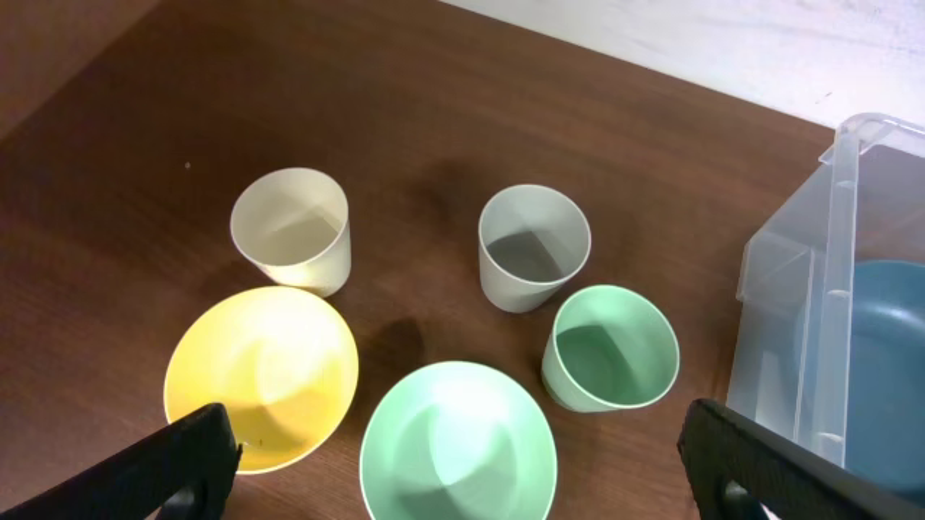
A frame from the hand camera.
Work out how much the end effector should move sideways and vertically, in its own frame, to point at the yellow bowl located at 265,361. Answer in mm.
left: 147 millimetres, down: 148 millimetres
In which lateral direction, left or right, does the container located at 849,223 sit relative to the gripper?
right
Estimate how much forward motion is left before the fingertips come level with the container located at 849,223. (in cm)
around 17.0 centimetres
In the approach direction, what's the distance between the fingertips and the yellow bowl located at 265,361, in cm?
around 20.8 centimetres
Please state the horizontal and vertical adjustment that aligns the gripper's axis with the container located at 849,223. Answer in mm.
right: 214 millimetres, down: 22 millimetres
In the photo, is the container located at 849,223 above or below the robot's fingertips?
above
